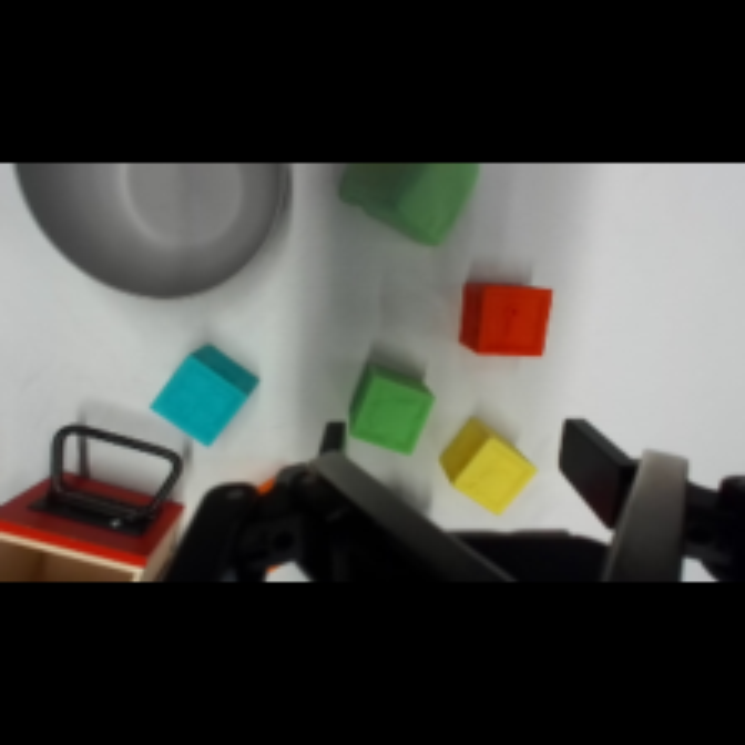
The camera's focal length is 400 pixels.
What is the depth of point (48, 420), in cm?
36.6
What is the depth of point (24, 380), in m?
0.356
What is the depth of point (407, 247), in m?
0.357
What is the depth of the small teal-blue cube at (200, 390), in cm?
30.9
